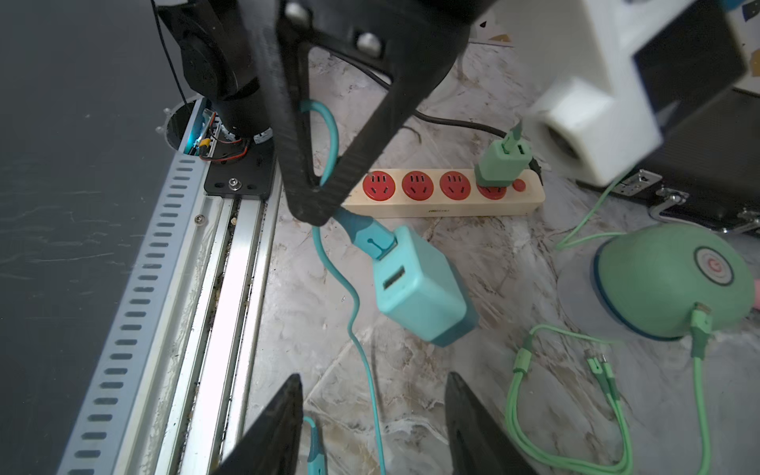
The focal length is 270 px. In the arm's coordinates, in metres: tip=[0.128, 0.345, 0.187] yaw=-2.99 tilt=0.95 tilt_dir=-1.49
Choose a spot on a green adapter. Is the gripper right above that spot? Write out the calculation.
Green adapter: at (508, 157)
Going straight down, the gripper lands at: (356, 386)
Offset right in the image: about 0.142 m
Offset up in the image: about 0.194 m
Image right, in the arm's axes = (cos(yaw), sin(yaw)) = (cos(-2.99), sin(-2.99)) = (-0.989, -0.151)
Image up, in the arm's axes = (-sin(yaw), cos(yaw)) = (0.151, -0.989)
Move = offset right * image right + offset up * image up = 0.142 * (-0.989, -0.151) + 0.194 * (0.151, -0.989) = (-0.111, -0.213) m
Target = tip + move = (0.128, 0.345) + (-0.111, -0.213) = (0.017, 0.132) m
Distance to move = sqrt((-0.111)^2 + (-0.213)^2) = 0.240 m
Lined up (within 0.02 m)? 0.240 >= 0.02, so no
